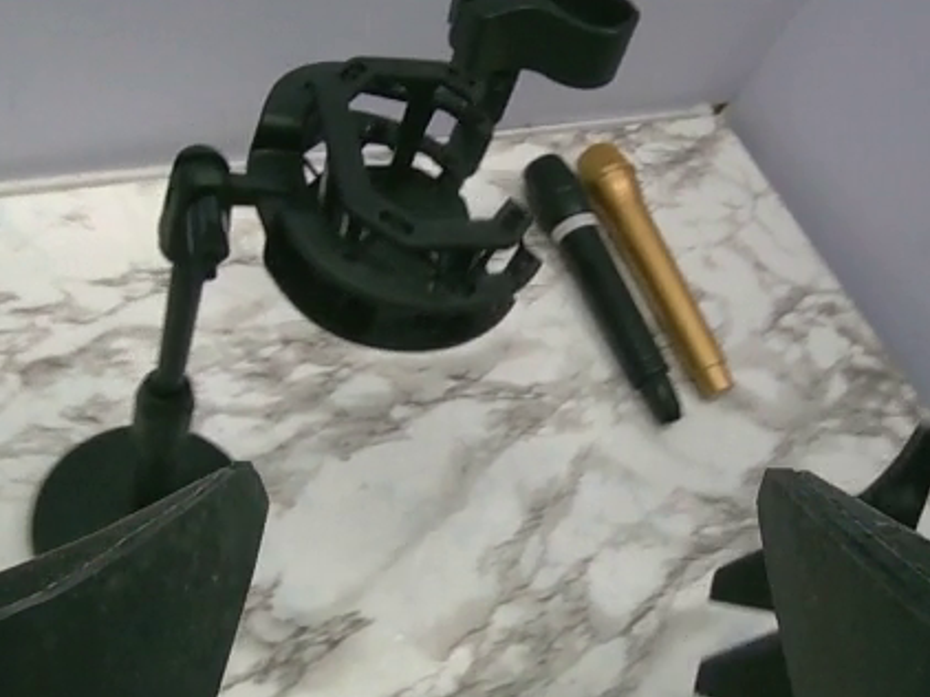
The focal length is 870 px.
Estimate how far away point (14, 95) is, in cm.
48.7
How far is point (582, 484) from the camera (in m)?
0.595
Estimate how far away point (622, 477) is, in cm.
61.3
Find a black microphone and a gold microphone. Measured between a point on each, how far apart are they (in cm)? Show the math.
Black microphone: at (558, 201), depth ≈ 67.5 cm
Gold microphone: at (613, 184), depth ≈ 71.0 cm
Gap in the image plane ≈ 5.1 cm
Depth gap = 71.0 − 67.5 = 3.5 cm
Distance = √(gap in the image plane² + depth gap²) = √(5.1² + 3.5²) = 6.2 cm
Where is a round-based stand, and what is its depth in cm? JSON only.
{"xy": [89, 492], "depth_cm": 44.4}
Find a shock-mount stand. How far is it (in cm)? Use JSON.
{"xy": [373, 250], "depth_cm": 25.8}
